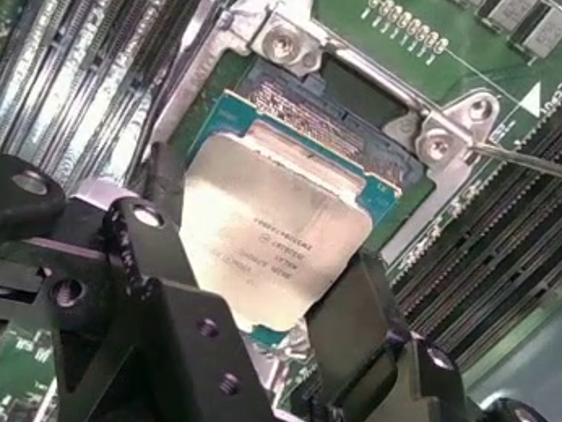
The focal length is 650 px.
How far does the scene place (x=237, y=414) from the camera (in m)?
0.075

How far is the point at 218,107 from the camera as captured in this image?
137mm

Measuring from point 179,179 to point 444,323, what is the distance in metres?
0.099

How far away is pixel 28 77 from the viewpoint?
153mm

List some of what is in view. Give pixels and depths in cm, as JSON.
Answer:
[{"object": "cpu", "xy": [268, 237], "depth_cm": 14.8}, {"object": "dark socket", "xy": [341, 106], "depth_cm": 16.2}]

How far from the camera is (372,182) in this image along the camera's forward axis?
148 millimetres

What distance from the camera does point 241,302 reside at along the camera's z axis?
15.7cm

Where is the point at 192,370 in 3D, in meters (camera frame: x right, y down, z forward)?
(-0.011, 0.020, 0.077)

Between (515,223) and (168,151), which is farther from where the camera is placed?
(515,223)

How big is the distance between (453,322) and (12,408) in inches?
5.73

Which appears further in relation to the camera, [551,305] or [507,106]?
[551,305]

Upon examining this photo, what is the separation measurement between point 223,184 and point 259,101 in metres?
0.027

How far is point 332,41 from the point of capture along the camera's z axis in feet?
0.503

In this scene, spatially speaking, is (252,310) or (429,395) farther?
(252,310)

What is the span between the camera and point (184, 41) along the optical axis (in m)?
0.154

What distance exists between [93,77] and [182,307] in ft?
0.286

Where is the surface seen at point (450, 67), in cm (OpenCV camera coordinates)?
(4.0, -3.4, 16.2)

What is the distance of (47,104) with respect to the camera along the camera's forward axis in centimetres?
15.7
